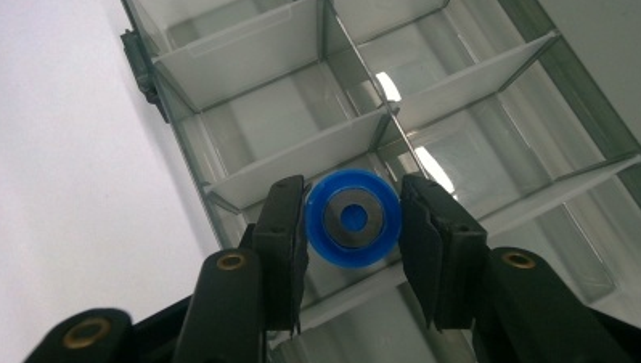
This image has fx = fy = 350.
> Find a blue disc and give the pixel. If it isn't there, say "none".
column 352, row 219
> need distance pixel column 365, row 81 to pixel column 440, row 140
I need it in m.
0.049 metres
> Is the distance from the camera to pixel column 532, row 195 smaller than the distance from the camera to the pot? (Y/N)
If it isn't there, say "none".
none
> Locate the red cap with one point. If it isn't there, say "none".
none
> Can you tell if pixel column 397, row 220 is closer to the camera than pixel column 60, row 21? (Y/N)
Y
